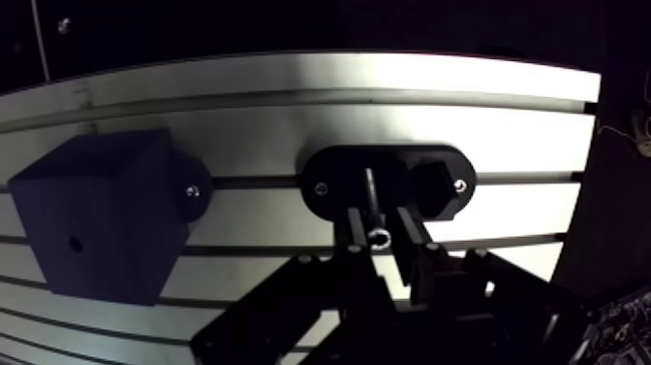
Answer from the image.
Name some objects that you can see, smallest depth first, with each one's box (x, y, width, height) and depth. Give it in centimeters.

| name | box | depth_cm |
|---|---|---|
| dark blue box | [9, 130, 180, 175] | 15.2 |
| black plastic mount | [299, 145, 178, 76] | 19.4 |
| black plastic mount | [170, 150, 43, 73] | 21.1 |

